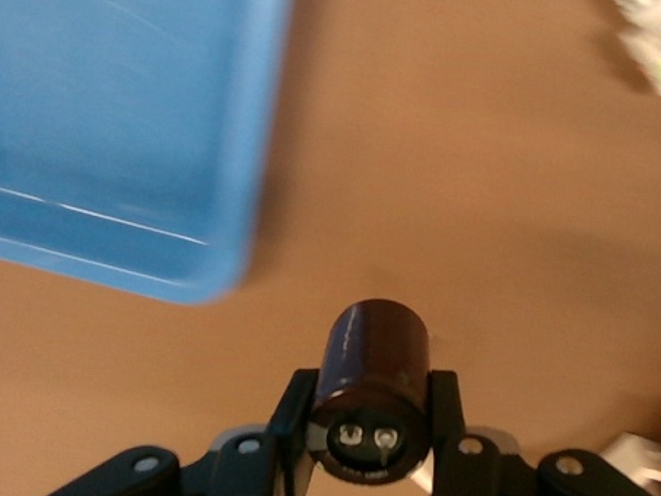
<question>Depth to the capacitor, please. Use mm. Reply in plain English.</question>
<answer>Approximately 127 millimetres.</answer>
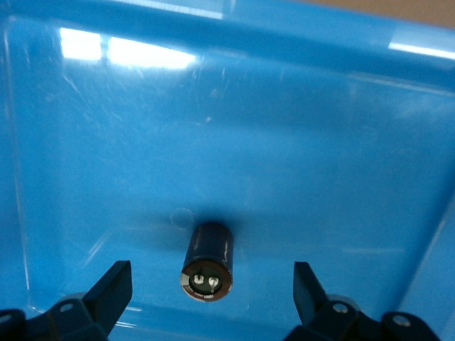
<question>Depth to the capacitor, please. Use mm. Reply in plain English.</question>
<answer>Approximately 152 millimetres.</answer>
